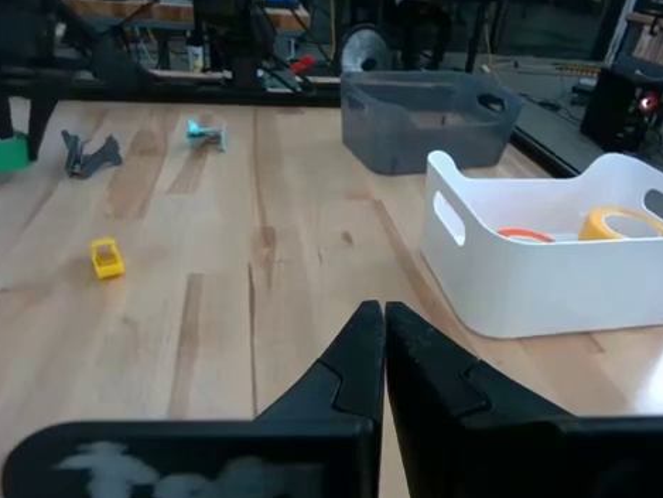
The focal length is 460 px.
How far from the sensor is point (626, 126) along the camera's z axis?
3.027 metres

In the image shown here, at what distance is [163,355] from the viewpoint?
0.275 meters

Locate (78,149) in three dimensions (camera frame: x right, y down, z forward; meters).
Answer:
(-0.254, -0.100, 0.469)

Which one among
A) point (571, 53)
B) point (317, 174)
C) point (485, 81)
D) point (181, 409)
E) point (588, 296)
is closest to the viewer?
point (181, 409)

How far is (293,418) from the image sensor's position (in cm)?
5.8

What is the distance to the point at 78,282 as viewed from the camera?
0.325 metres

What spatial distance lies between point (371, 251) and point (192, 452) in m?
0.353

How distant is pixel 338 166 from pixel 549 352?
1.012 ft

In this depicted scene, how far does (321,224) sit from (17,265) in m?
0.232

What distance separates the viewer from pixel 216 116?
634mm

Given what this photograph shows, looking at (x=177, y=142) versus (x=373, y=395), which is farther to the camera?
(x=177, y=142)

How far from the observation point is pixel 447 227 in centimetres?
32.3

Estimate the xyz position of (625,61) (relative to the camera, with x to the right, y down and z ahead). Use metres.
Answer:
(2.101, -1.338, 3.182)

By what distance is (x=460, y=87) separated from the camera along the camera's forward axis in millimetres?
647

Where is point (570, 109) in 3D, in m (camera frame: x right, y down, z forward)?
(1.985, -1.157, 3.730)

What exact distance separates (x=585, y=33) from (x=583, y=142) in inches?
91.36

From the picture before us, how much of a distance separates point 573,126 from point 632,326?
375.6 cm

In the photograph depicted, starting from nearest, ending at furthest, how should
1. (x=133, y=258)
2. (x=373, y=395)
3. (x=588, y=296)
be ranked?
(x=373, y=395) → (x=588, y=296) → (x=133, y=258)

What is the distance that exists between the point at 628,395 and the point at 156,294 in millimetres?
310

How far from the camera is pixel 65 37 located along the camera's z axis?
1.334ft

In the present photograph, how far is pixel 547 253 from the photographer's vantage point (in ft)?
0.849

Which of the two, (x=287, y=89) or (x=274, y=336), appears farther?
(x=287, y=89)
